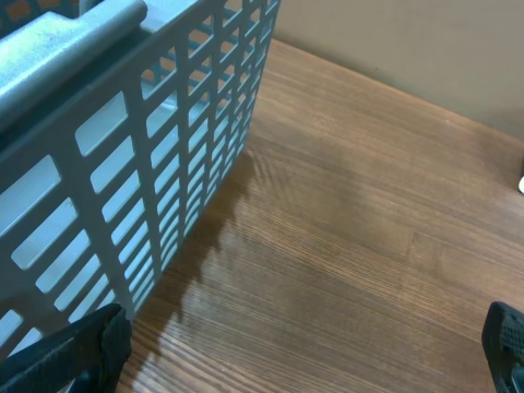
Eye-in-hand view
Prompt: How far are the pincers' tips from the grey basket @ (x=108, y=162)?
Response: approx. 99 mm

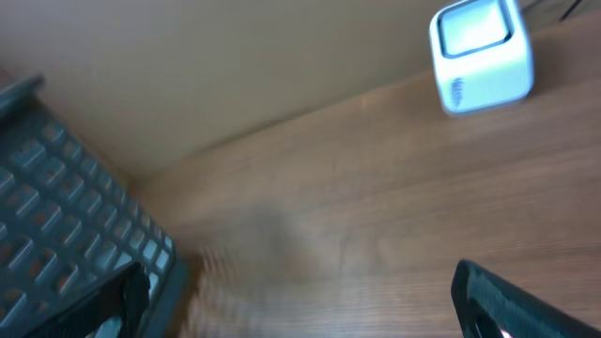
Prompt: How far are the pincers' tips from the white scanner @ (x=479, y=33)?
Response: approx. 383 mm

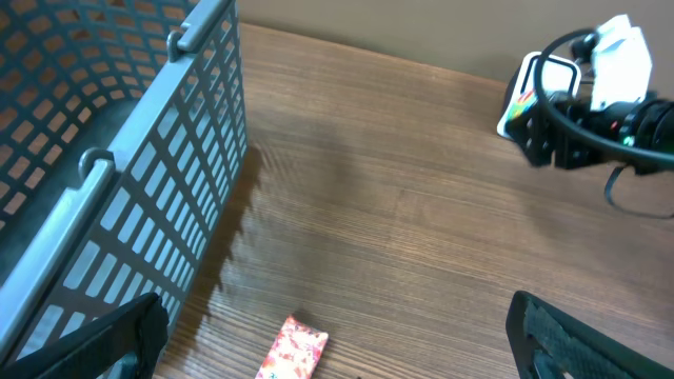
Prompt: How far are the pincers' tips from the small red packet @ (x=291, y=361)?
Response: approx. 298 mm

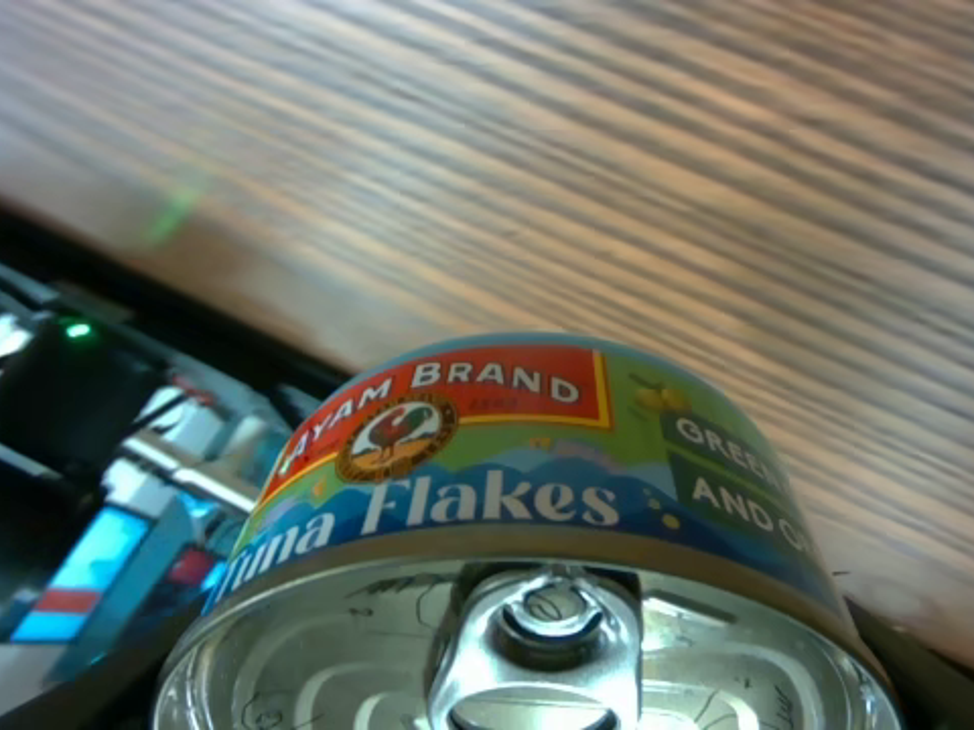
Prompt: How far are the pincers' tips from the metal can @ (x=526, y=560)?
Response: approx. 46 mm

